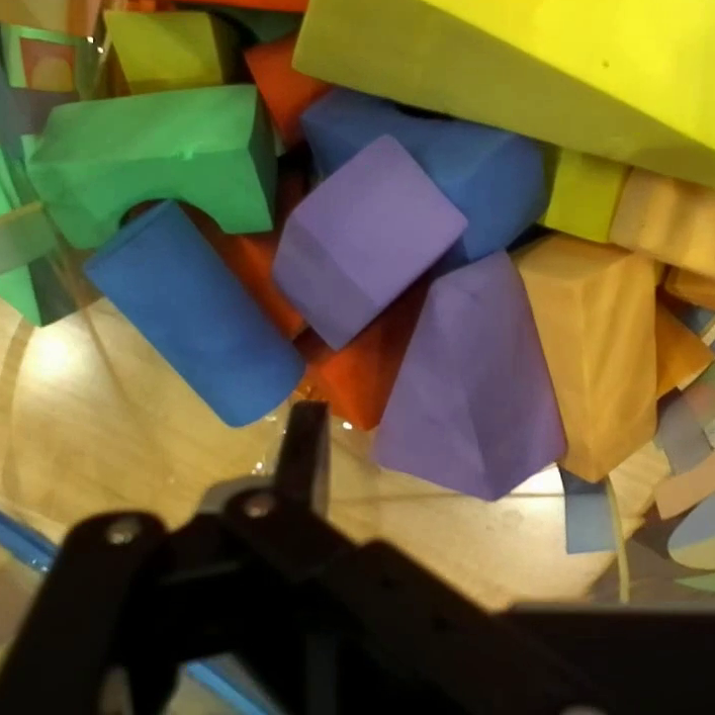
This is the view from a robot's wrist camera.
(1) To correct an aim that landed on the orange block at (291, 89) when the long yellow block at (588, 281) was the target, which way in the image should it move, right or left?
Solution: right
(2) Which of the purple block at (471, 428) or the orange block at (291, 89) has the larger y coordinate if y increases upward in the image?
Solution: the orange block
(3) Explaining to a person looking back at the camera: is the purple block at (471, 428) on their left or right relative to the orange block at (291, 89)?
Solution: left
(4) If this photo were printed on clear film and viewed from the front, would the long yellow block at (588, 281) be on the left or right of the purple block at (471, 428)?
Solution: right
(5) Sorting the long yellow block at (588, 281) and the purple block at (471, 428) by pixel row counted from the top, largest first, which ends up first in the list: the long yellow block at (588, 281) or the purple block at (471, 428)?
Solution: the purple block
